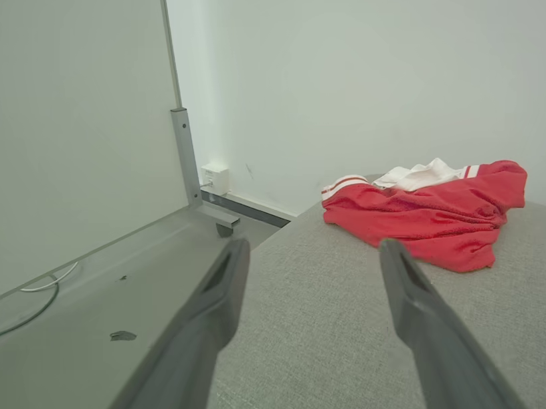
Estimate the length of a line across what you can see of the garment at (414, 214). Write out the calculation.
Physical size ≈ 21.7 cm
Edges: (325, 213), (506, 216)
Size in the image = √((506 - 325)² + (216 - 213)²) = 181 px
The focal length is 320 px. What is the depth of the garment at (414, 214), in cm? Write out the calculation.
Depth = focal length · physical size / size in the image = 320 · 21.7 / 181 = 38.4 cm
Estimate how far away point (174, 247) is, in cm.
105.2
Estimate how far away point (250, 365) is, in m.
0.26
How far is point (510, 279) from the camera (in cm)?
31.9
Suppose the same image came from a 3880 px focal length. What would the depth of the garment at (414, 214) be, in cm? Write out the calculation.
Depth = focal length · physical size / size in the image = 3880 · 21.7 / 181 = 465.2 cm
